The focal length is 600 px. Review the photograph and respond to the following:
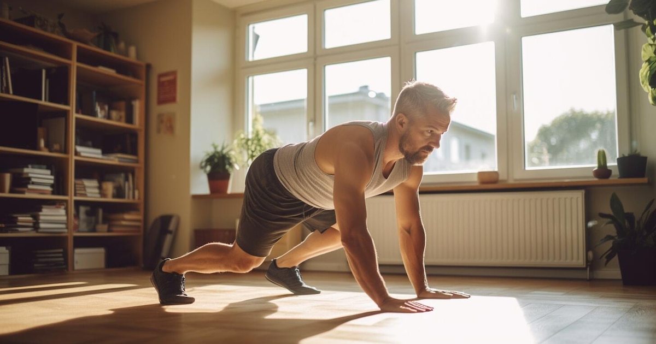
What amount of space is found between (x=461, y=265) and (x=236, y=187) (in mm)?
2212

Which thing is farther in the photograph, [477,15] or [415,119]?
[477,15]

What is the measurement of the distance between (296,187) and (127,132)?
3.76 m

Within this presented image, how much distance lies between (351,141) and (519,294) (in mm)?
1421

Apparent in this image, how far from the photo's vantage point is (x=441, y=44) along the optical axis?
15.6 feet

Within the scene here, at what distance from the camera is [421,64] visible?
4898mm

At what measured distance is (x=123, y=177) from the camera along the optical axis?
5.32 metres

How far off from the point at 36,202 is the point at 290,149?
11.0ft

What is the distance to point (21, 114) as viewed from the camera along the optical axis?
447cm

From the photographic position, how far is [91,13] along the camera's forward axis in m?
5.78

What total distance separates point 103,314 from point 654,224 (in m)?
3.06

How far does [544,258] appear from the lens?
13.5 ft

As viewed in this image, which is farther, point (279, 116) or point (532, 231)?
point (279, 116)

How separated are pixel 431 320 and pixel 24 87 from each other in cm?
399

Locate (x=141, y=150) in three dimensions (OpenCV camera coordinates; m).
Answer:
(-1.70, -0.19, 5.46)

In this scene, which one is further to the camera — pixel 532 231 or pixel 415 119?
pixel 532 231

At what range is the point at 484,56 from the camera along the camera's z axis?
464 cm

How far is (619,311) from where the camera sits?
2166mm

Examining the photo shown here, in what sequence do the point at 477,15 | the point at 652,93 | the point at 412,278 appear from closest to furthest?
the point at 412,278
the point at 652,93
the point at 477,15

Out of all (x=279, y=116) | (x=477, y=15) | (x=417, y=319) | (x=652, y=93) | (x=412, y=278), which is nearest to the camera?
(x=417, y=319)

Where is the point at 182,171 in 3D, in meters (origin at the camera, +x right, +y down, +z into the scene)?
(-1.29, 0.00, 5.32)

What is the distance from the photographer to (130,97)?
18.5 ft

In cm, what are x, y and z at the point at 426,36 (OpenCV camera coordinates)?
(79, -109, 483)
